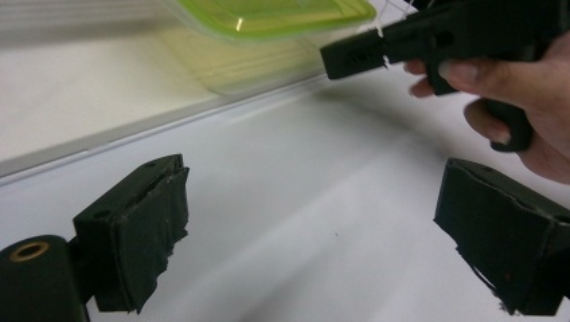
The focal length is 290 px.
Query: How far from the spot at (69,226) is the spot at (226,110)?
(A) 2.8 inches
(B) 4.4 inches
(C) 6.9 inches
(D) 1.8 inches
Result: (B) 4.4 inches
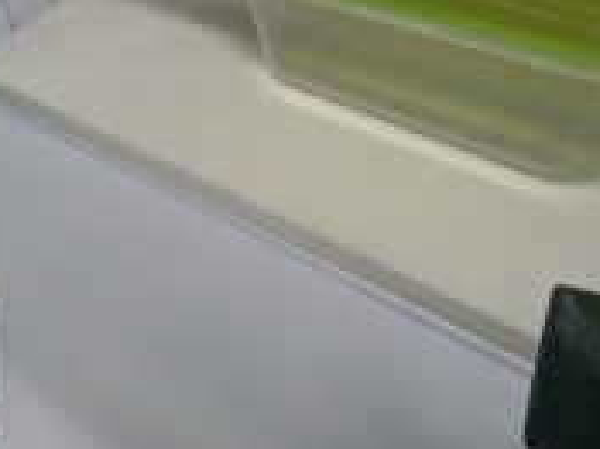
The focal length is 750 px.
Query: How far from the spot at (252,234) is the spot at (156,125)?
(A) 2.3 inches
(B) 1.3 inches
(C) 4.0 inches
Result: (A) 2.3 inches
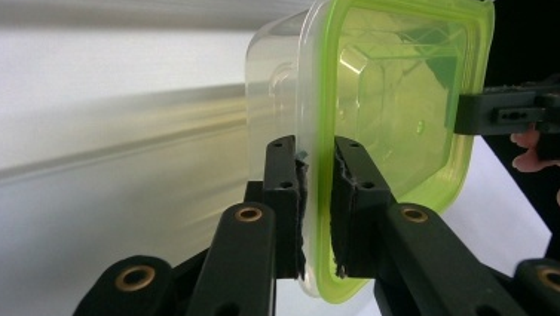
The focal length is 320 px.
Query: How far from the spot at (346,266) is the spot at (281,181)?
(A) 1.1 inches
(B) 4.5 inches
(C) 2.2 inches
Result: (A) 1.1 inches
